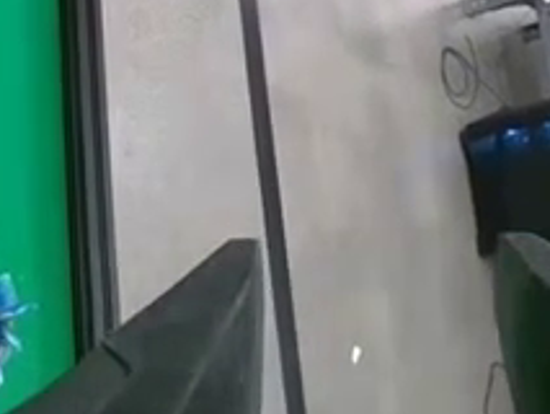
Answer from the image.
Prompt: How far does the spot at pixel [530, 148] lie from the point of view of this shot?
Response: about 2.77 m

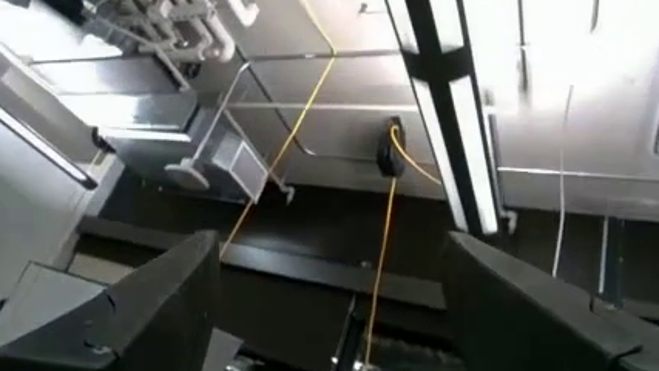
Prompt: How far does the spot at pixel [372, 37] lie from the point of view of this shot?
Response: about 2.60 m

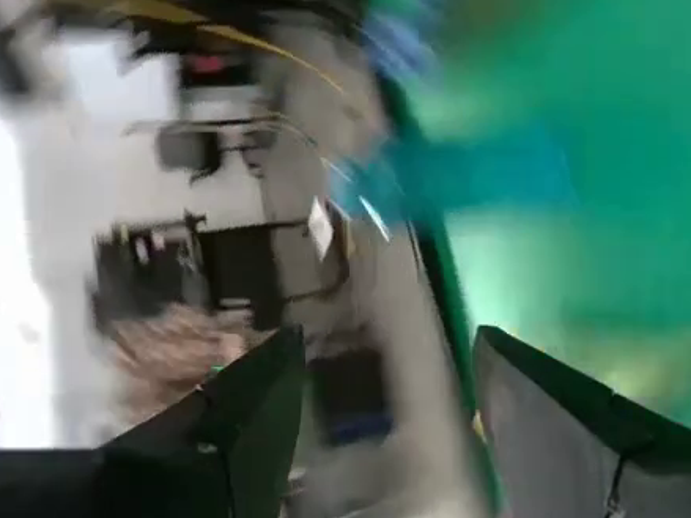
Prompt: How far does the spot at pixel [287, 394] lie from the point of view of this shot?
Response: about 0.08 m

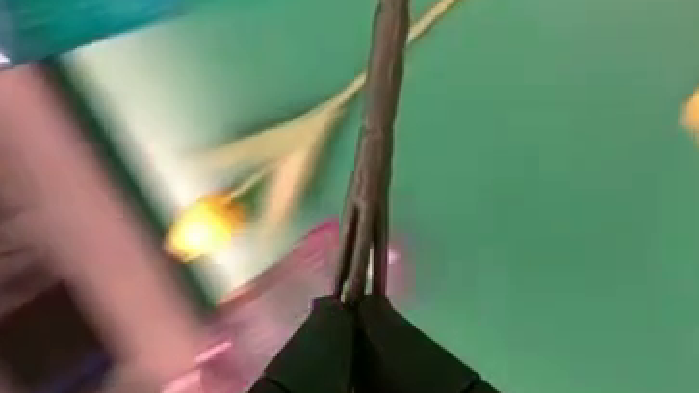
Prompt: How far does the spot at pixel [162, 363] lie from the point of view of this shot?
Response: about 2.58 m

